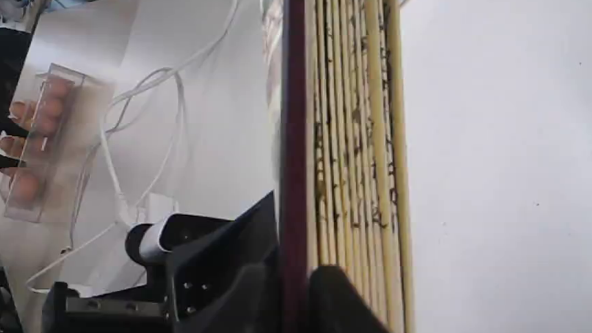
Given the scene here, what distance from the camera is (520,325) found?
323 mm

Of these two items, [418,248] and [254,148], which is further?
[254,148]

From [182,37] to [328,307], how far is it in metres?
0.803

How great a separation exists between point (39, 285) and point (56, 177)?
10.15 inches

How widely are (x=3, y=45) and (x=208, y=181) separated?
2820 mm

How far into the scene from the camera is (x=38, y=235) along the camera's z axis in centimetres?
134.4

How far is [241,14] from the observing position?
2.331ft

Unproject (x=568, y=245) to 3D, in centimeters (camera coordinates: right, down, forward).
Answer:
(13.4, 3.9, 31.1)

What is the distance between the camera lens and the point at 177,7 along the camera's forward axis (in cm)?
90.6

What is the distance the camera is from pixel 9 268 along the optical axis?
1515 millimetres

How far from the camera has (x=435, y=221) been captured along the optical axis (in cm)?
38.7

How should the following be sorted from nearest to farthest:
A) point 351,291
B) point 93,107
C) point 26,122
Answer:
point 351,291, point 93,107, point 26,122

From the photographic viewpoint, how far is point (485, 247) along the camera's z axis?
0.352 metres

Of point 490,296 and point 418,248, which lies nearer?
point 490,296

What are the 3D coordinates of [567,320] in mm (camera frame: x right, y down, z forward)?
(129, 73, 303)

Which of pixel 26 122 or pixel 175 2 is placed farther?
pixel 26 122

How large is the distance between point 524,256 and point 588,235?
0.036 meters

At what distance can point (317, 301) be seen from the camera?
3.92 inches

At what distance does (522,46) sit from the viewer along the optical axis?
1.197 feet

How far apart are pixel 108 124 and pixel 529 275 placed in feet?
2.805

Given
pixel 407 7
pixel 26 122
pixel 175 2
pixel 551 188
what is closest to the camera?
pixel 551 188

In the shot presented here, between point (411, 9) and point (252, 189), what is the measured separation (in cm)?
22.9

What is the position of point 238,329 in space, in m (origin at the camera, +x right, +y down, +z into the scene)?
(-0.008, 0.023, 0.090)
